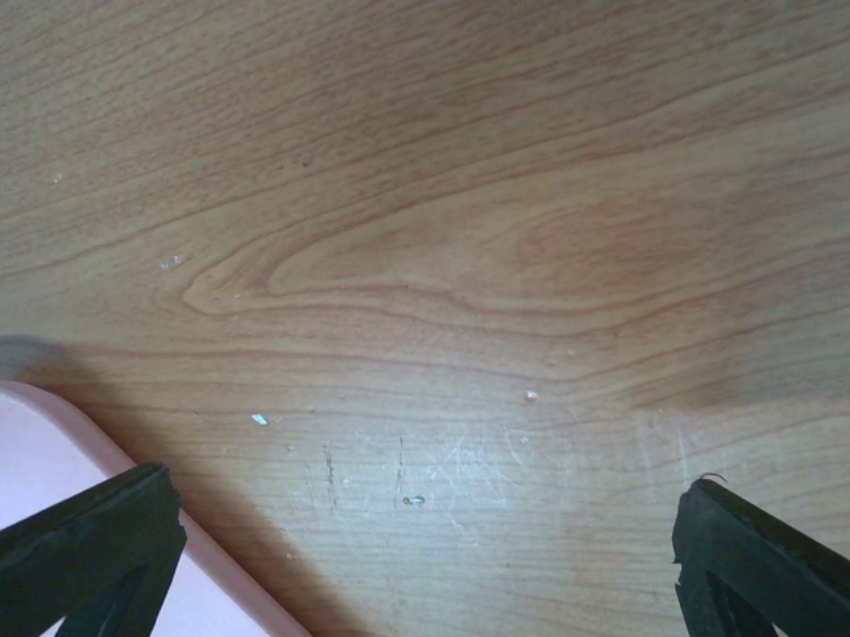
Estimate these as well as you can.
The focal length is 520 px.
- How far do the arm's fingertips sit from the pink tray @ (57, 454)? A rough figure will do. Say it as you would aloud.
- Twelve centimetres
